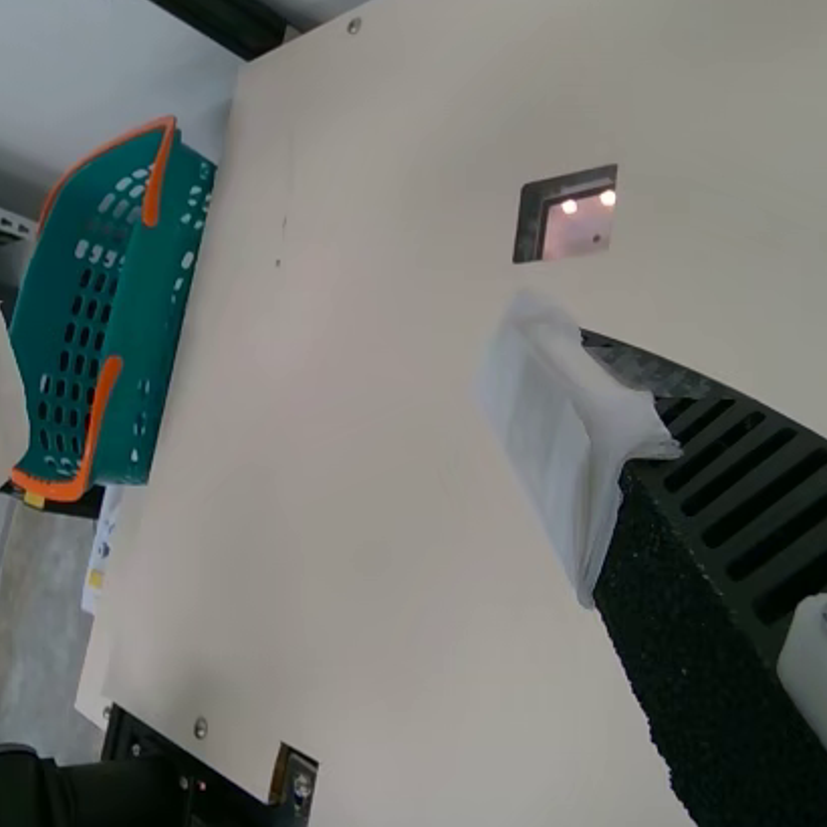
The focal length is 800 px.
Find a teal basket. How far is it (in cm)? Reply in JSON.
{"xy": [85, 263], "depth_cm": 94.2}
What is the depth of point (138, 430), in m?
0.73
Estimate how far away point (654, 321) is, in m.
0.39
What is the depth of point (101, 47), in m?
0.91
